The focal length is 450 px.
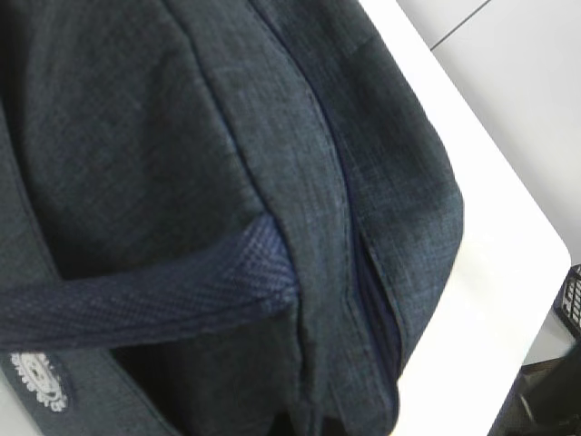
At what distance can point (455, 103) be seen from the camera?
1.632ft

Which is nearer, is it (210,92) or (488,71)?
(210,92)

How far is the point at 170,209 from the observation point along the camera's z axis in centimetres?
11.2

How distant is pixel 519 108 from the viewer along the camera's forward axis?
1.634 ft

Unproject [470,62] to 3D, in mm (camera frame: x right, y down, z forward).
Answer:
(206, -161, 515)

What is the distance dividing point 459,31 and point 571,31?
0.368 ft

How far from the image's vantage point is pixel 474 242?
1.443 ft

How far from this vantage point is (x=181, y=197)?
0.109m

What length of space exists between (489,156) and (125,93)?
0.461 m

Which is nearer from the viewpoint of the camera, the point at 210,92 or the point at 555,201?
the point at 210,92

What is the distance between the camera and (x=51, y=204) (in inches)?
5.30

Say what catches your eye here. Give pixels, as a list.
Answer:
- handle strap (137, 300)

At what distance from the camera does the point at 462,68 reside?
1.710 ft

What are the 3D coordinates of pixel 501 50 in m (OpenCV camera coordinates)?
(0.231, -0.167, 0.493)

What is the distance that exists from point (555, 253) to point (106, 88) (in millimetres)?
499

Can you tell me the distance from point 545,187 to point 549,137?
0.057 metres

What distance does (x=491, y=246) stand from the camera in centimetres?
44.7

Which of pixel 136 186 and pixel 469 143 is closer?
pixel 136 186
